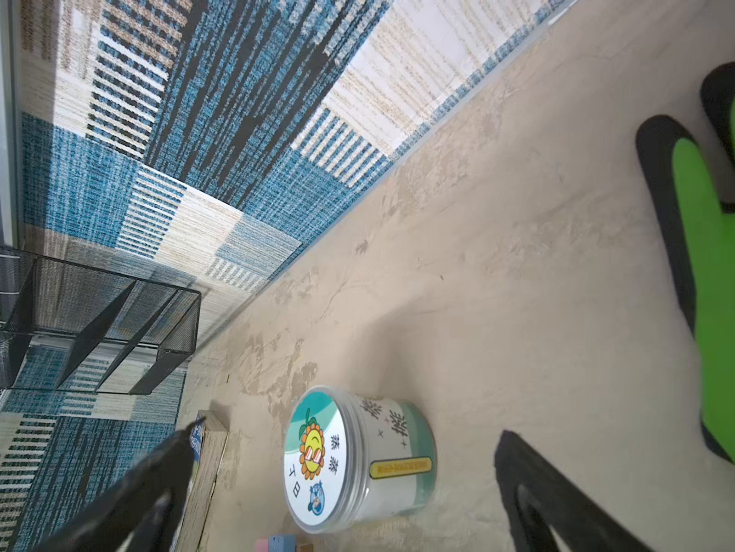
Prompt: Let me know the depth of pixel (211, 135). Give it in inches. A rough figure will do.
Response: Its depth is about 15in.

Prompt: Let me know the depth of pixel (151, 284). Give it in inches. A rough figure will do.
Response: Its depth is about 23in.

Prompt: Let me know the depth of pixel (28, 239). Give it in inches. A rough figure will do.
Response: Its depth is about 19in.

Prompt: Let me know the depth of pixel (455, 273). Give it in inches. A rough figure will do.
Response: Its depth is about 11in.

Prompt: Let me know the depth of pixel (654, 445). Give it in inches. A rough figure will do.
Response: Its depth is about 6in.

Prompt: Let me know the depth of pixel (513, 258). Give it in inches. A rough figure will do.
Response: Its depth is about 10in.

